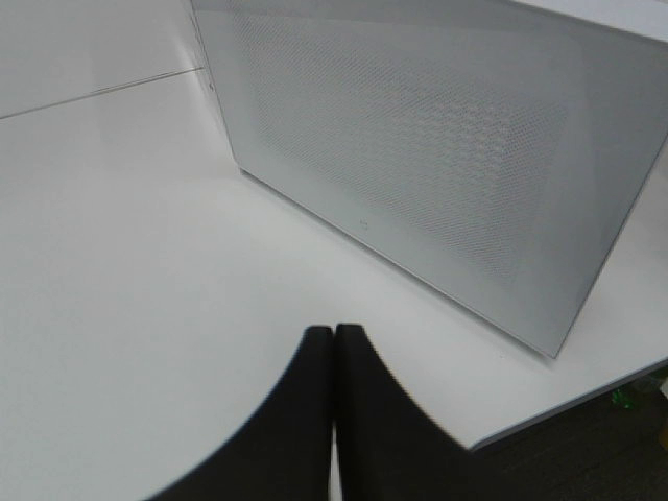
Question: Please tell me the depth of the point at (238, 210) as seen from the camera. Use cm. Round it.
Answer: 51 cm.

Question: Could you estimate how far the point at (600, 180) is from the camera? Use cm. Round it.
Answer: 25 cm.

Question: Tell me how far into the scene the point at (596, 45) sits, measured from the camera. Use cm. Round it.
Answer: 21 cm.

